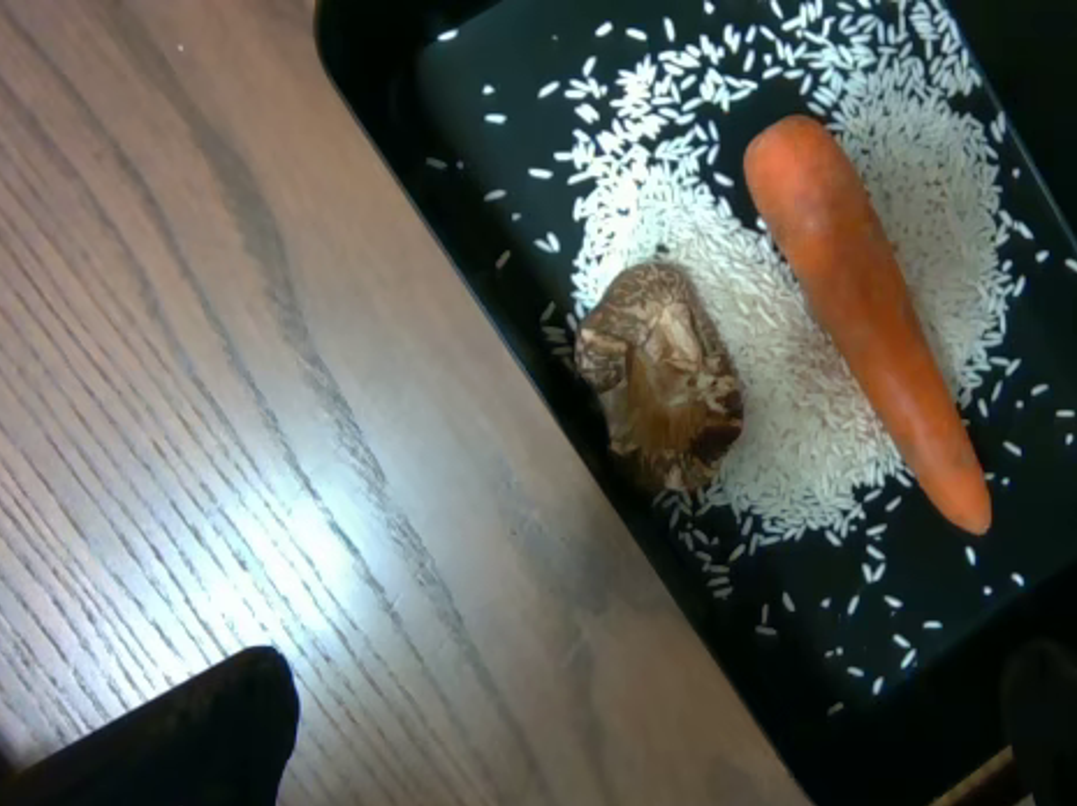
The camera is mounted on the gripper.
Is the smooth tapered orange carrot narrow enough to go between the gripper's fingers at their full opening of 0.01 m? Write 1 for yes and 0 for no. 0
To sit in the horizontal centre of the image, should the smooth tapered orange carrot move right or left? Left
